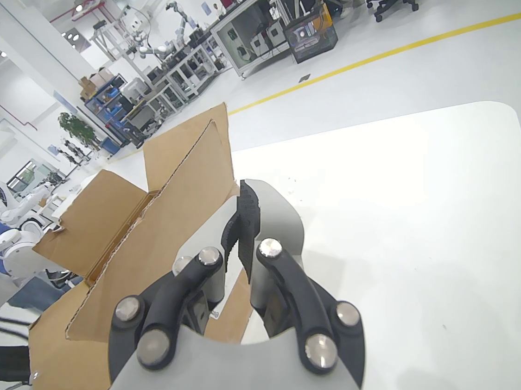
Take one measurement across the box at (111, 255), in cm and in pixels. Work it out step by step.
Actual span ≈ 44.5 cm
Opposite edges: (35, 372), (207, 111)
Span in pixels = √((207 − 35)² + (372 − 111)²) = 313 px
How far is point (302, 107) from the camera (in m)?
1.94
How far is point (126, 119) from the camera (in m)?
4.35
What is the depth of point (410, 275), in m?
0.27
